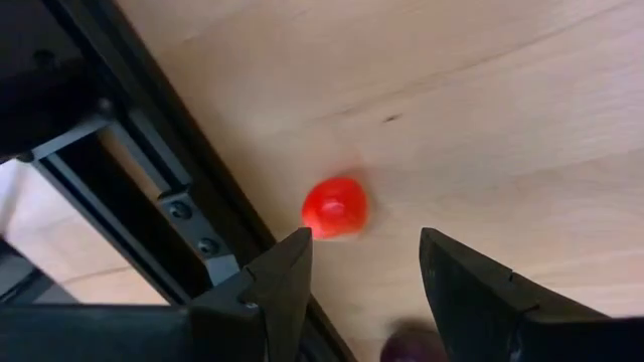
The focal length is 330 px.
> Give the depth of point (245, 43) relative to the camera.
around 11.5 centimeters
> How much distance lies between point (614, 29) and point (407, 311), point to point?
around 14.9 centimeters
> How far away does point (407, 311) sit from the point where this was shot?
around 18.0 centimeters
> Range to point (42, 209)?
around 20.1 centimeters
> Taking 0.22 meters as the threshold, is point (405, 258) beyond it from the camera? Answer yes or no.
no
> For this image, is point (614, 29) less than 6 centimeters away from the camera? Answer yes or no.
no
